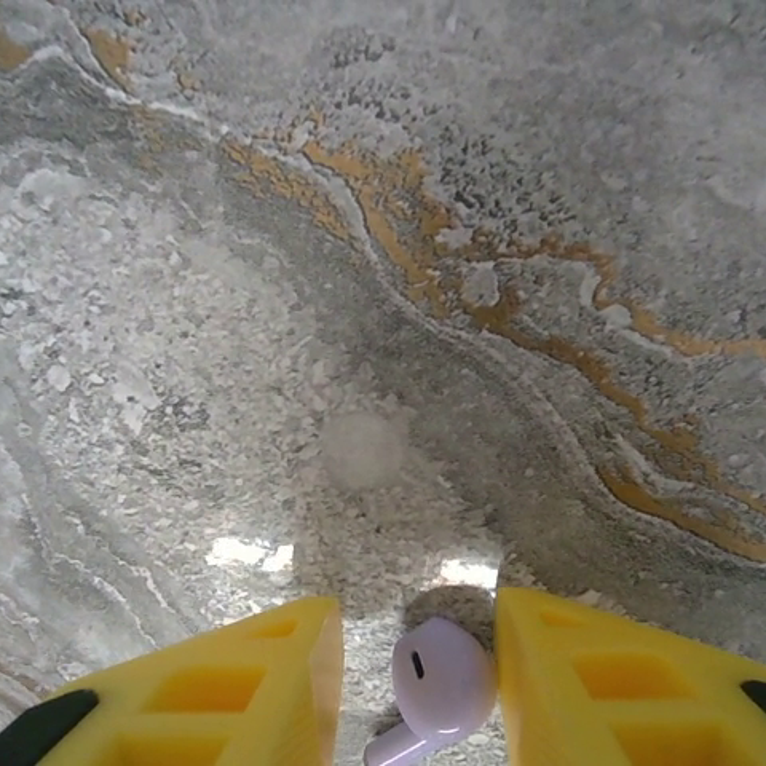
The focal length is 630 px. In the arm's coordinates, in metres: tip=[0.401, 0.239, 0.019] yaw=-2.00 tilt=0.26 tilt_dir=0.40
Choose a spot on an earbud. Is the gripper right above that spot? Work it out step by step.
Earbud: at (446, 682)
Going straight down, the gripper lands at: (417, 619)
Error right in the picture ≈ 0.005 m
Error up in the picture ≈ -0.006 m
Picture right, in the arm's axes = (cos(yaw), sin(yaw)) = (cos(-2.00), sin(-2.00)) = (-0.416, -0.909)
Picture up, in the arm's axes = (-sin(yaw), cos(yaw)) = (0.909, -0.416)
Move = error right × picture right + error up × picture up = 0.005 × (-0.416, -0.909) + (-0.006) × (0.909, -0.416) = (-0.008, -0.002) m
Goal = tip + move = (0.401, 0.239) + (-0.008, -0.002) = (0.393, 0.237) m
Length of the move = √((-0.008)² + (-0.002)²) = 0.008 m
Lined up (within 0.02 m)? 0.008 < 0.02, so yes
